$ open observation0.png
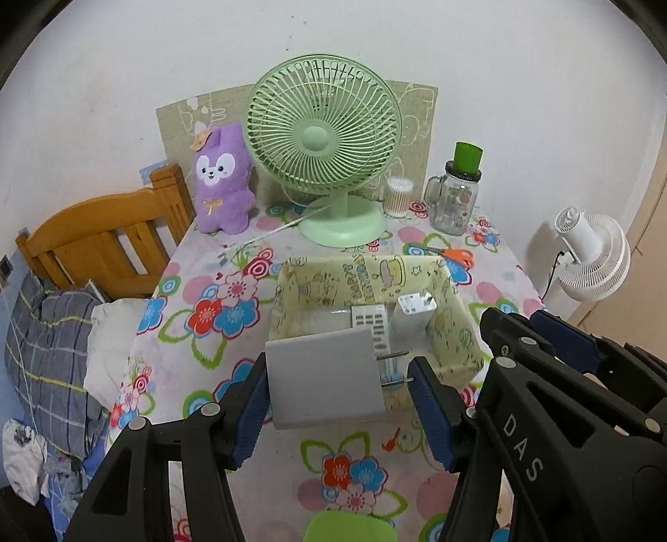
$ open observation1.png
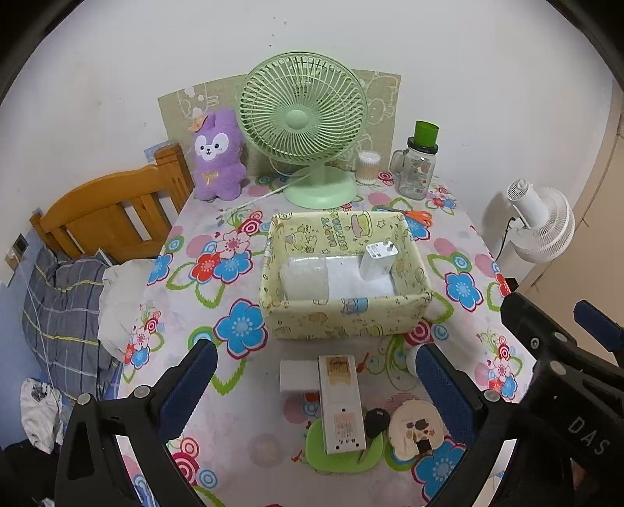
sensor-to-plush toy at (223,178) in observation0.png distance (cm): 45.7
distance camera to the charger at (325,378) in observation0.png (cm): 9.6
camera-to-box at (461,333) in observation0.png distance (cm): 24.4
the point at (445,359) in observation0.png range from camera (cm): 27.0
